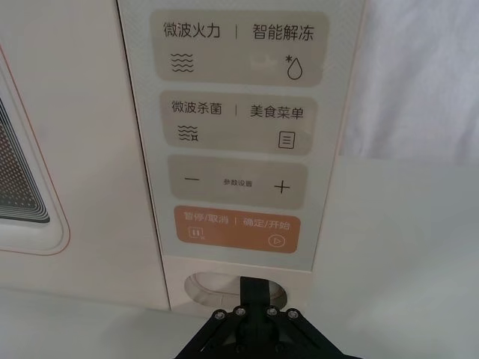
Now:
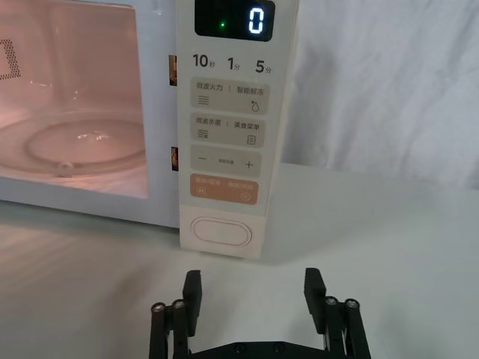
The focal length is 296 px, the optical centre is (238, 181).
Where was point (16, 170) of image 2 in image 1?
out of view
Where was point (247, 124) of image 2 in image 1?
[277, 108]
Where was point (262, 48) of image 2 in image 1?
out of view
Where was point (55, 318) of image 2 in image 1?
out of view
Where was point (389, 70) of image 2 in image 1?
[452, 19]
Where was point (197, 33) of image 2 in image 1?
out of view
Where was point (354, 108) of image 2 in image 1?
[400, 76]
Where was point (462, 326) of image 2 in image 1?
out of view
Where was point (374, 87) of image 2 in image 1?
[429, 45]
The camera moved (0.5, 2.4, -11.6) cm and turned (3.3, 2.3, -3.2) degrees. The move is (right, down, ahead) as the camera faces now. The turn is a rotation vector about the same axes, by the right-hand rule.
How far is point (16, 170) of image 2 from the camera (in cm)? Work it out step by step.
In image 1: out of view, so can't triangulate
Depth by eye ≈ 33.5 cm
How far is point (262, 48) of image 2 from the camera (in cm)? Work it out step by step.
In image 1: out of view, so can't triangulate
Depth by eye ≈ 19.9 cm
